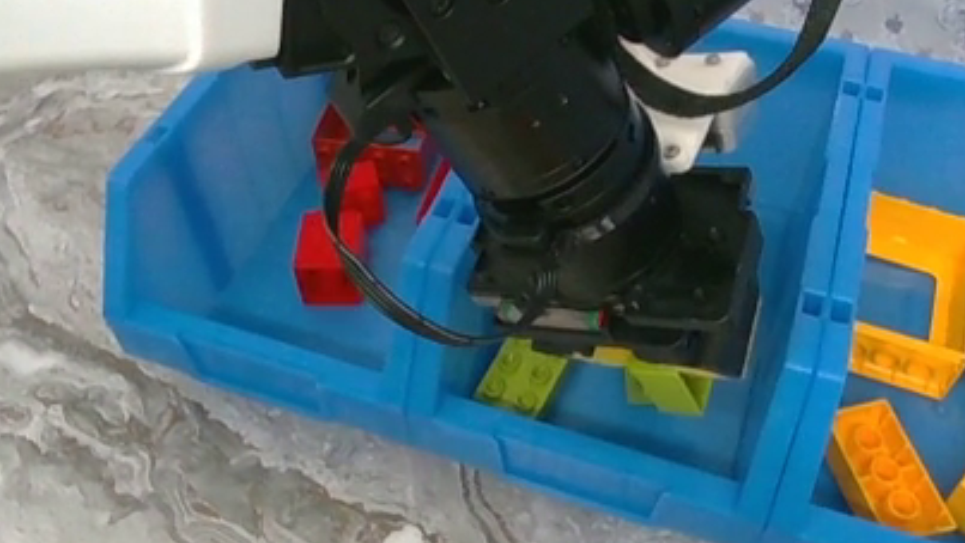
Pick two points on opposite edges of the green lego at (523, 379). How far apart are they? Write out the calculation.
True size ≈ 3.2 cm
Endpoints: (492, 364), (552, 394)
Size in pixels = sqrt((552 - 492)^2 + (394 - 364)^2) = 67 px
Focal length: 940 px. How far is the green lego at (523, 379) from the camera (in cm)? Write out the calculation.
Distance = focal length * true size / size in pixels = 940 * 3.2 / 67 = 44.9 cm
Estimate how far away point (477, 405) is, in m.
0.395
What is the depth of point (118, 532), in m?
0.418
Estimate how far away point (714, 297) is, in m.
0.296
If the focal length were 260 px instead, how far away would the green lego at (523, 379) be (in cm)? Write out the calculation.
Distance = focal length * true size / size in pixels = 260 * 3.2 / 67 = 12.4 cm
